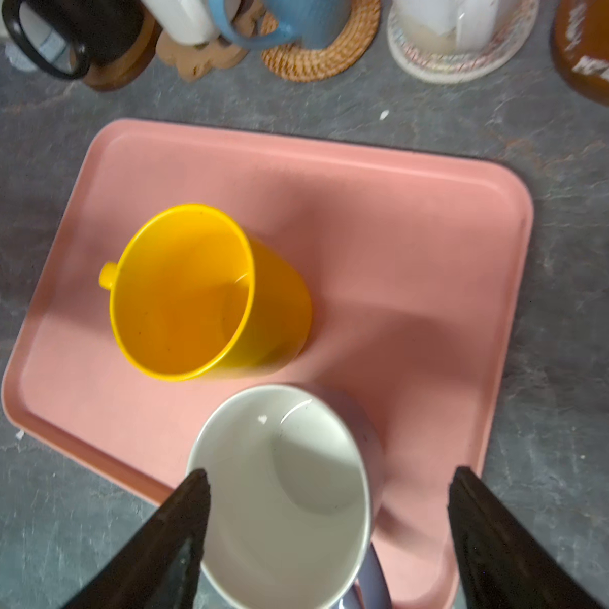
Q: in the tool frame, how should the end effector translate to align with the yellow mug at (250, 311) (centimetres)? A rough figure will do.
Answer:
left: 3 cm, up: 1 cm
How far into the scene is the yellow mug at (250, 311), counting from the camera (centimetres)? A rough figure will do.
Answer:
15 cm
